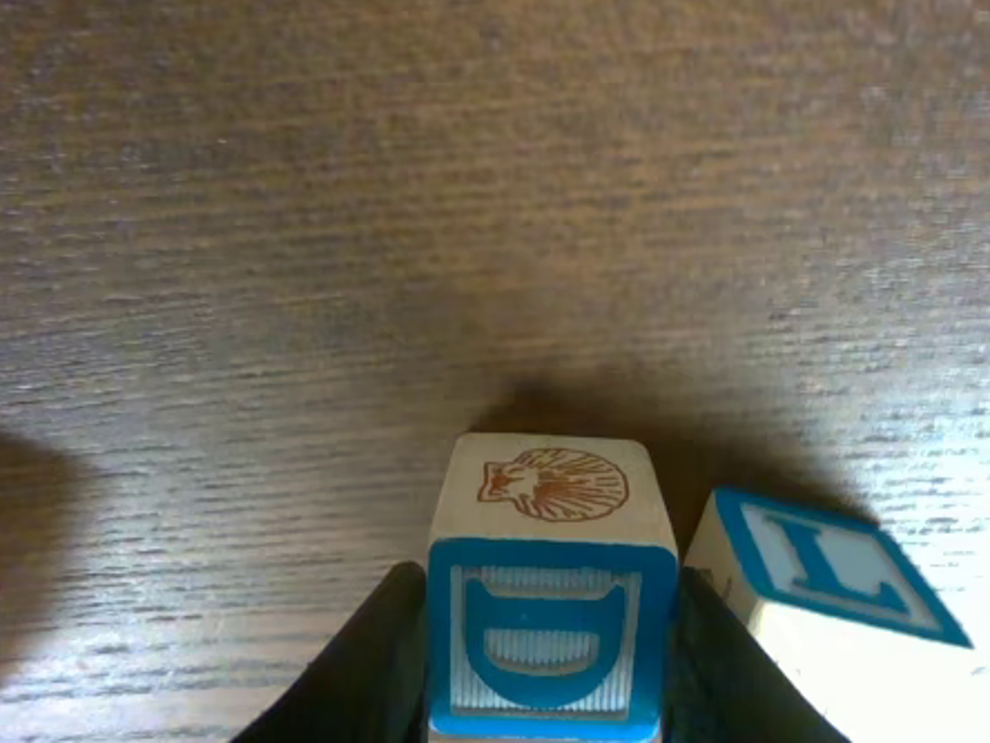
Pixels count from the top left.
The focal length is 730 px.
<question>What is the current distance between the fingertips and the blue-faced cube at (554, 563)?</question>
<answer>about 0.014 m</answer>
